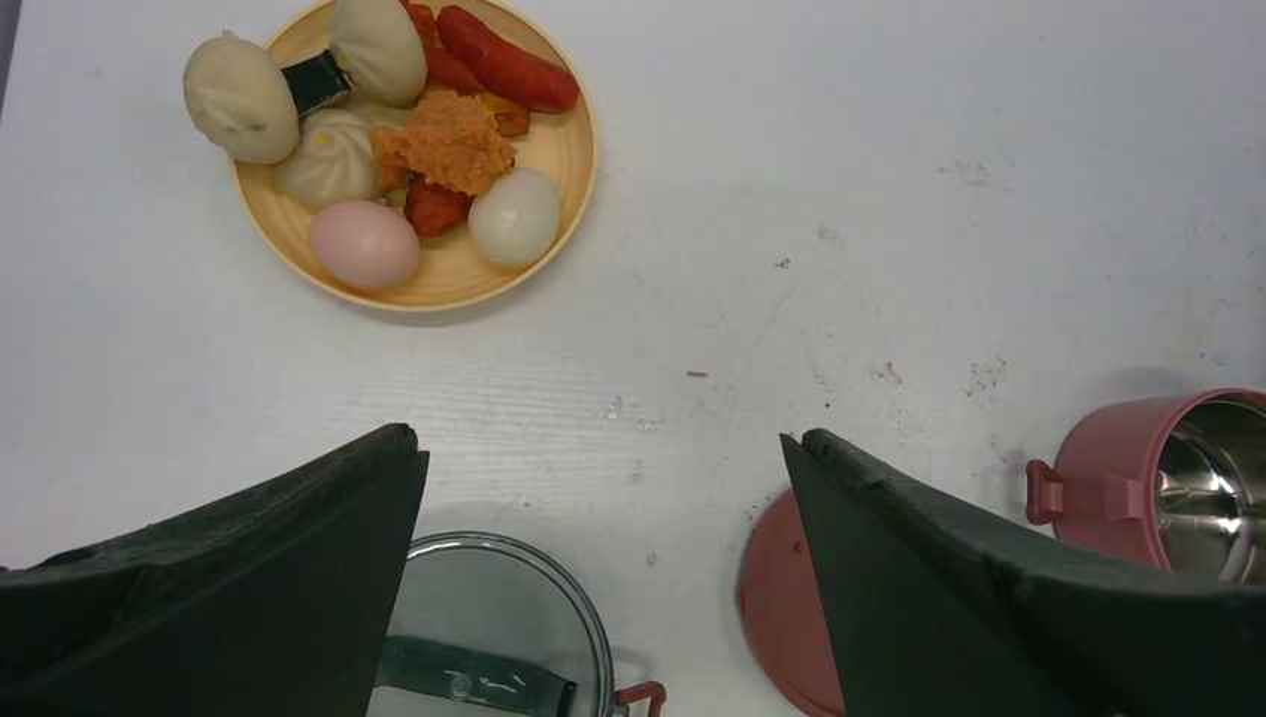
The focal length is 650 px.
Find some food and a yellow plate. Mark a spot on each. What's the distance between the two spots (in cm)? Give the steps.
Food: pixel (362, 239), depth ~ 32.9 cm
Yellow plate: pixel (454, 280), depth ~ 36.7 cm
Difference in the image plane ~ 4.0 cm
Depth difference = 36.7 - 32.9 = 3.8 cm
Distance = sqrt(difference in the image plane**2 + depth difference**2) = sqrt(4.0**2 + 3.8**2) = 5.5 cm
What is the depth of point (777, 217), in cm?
41.4
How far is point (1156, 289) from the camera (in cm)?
45.0
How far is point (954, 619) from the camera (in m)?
0.076
